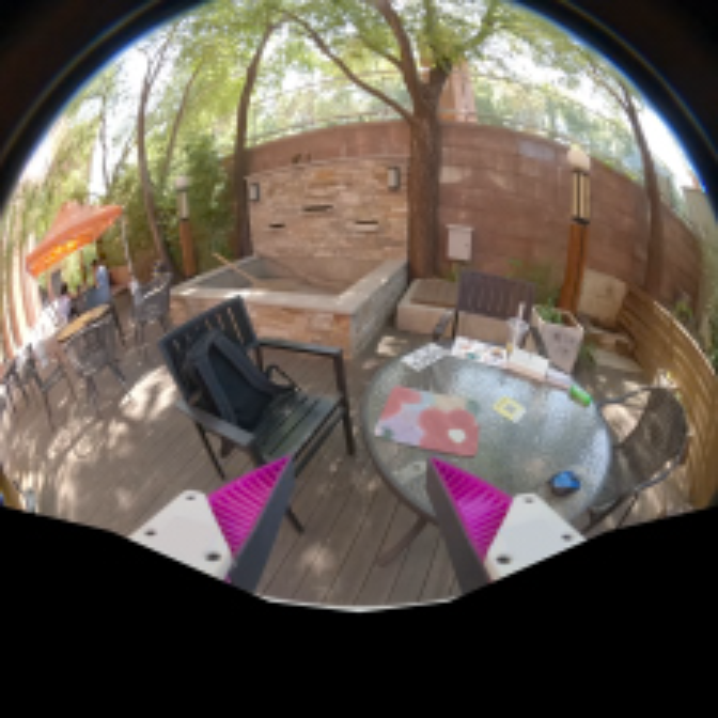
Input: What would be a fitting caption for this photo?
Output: A robot gripper reaches toward a shady outdoor patio with a table, chairs and trees.
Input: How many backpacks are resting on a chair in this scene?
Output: There is one backpack resting on a chair.
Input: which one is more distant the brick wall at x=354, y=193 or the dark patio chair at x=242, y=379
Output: The brick wall.
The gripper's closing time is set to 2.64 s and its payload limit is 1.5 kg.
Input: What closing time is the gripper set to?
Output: The gripper's closing time is set to 2.64 s.
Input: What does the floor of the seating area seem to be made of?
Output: It seems to be made of wooden planks.
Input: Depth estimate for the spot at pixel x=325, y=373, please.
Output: Around 7.0 feet.
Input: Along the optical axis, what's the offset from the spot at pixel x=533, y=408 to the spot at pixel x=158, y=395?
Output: Around 4.0 feet.
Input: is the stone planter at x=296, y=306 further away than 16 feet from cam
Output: No.
